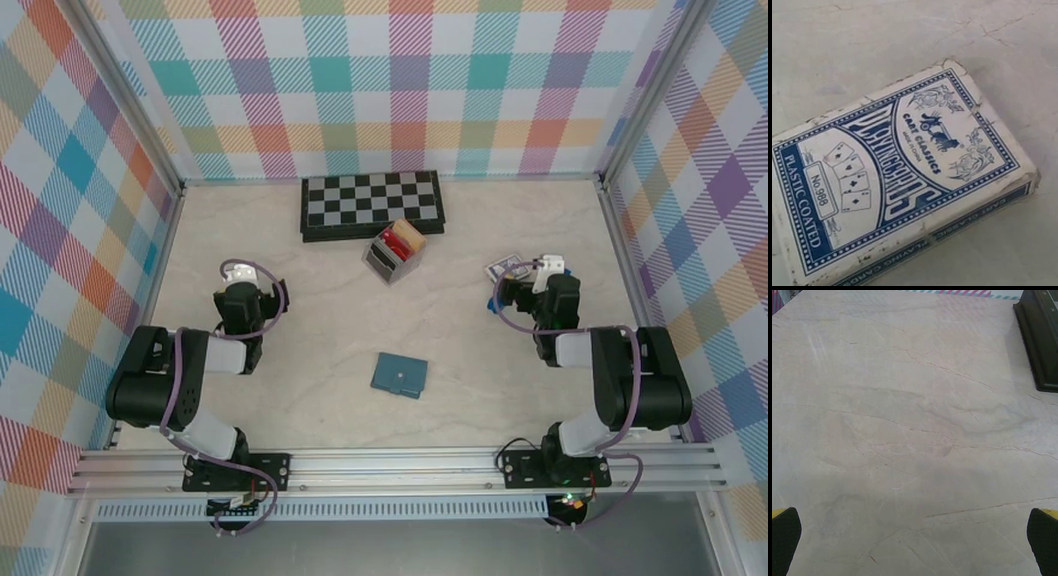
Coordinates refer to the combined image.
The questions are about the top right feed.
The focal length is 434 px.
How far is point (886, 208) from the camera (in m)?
0.149
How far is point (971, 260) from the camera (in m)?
0.154
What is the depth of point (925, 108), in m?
0.174
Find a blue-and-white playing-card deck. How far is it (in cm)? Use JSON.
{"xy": [897, 179], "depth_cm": 15.5}
